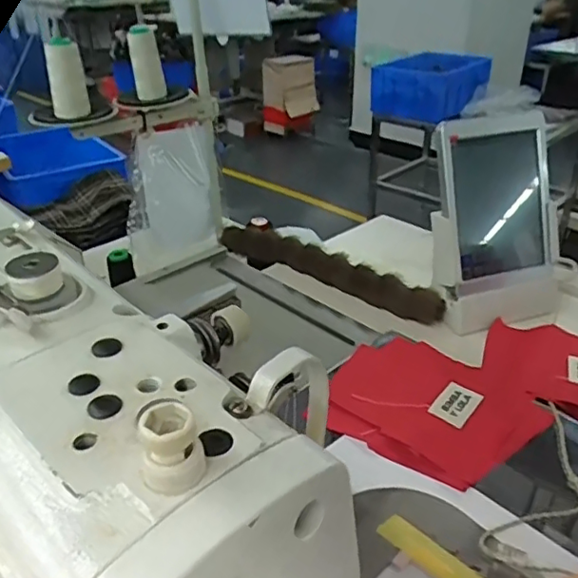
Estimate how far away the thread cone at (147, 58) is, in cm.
89.7
